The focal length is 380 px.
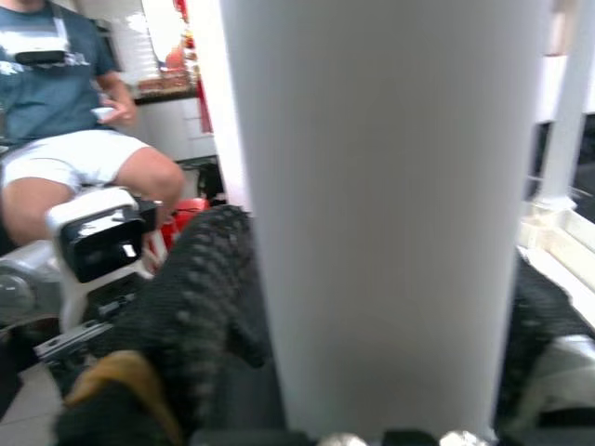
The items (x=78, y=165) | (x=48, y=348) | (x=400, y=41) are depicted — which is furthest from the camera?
(x=78, y=165)

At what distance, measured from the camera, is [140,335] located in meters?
0.07

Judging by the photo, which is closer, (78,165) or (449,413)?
(449,413)

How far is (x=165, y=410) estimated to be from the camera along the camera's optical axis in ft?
0.22

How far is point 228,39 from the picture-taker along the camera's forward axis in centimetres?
6.4

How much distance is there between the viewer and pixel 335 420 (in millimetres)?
69

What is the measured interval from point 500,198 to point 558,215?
0.59m

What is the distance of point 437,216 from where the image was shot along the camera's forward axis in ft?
0.19

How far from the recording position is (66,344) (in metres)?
0.23

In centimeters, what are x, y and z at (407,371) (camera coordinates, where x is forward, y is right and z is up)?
(6.2, 1.8, -2.5)

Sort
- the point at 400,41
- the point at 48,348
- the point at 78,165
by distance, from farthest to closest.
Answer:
the point at 78,165, the point at 48,348, the point at 400,41

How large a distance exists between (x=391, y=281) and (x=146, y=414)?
0.153ft

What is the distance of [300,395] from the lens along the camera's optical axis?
71 millimetres

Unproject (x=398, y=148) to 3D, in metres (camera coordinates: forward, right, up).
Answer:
(0.056, 0.015, 0.010)

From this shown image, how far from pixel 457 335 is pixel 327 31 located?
0.05 m

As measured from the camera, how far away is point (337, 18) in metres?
0.05

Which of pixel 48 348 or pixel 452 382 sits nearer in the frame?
pixel 452 382

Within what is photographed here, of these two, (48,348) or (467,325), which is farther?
(48,348)

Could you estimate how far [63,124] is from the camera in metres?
1.08

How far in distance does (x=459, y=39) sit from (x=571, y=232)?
0.62 m

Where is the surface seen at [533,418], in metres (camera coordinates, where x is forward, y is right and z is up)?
(0.064, 0.040, -0.034)

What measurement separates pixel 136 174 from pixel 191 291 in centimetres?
110.4

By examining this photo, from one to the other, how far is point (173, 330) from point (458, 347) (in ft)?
0.16
